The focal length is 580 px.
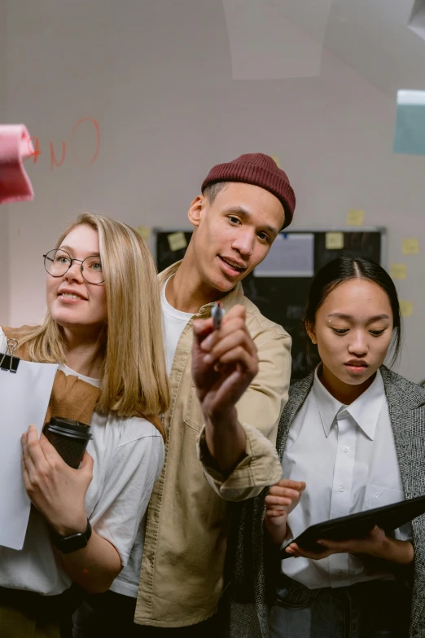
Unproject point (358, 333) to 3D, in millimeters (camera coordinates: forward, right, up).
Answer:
(1225, 307, -31)

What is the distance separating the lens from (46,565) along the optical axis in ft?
3.30

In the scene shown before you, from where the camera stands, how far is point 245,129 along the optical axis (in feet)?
6.59

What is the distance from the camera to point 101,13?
1.67 meters

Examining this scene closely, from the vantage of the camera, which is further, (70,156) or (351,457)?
(70,156)

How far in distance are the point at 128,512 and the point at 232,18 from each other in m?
1.36

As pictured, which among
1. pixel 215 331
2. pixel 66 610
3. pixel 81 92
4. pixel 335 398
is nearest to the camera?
pixel 215 331

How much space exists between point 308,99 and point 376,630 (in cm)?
157

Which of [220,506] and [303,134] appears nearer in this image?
[220,506]

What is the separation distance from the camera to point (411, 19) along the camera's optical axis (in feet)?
5.28

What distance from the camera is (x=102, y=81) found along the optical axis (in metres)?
1.79

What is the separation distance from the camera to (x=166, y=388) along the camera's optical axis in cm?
112

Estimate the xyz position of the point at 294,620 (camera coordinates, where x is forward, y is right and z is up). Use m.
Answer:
(1.28, 0.18, -0.66)

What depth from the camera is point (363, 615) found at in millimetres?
1226

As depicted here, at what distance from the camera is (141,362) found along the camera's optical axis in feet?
3.58

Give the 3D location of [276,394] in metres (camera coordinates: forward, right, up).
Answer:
(1.17, 0.13, -0.15)

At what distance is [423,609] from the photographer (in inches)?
45.6

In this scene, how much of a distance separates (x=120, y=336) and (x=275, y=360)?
1.11 feet

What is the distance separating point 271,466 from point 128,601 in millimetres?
530

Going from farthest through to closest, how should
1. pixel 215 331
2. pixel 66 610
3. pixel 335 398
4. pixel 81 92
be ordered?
pixel 81 92 > pixel 335 398 > pixel 66 610 > pixel 215 331

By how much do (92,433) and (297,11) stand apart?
4.35 feet

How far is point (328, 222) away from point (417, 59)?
0.62 meters

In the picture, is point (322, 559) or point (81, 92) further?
point (81, 92)
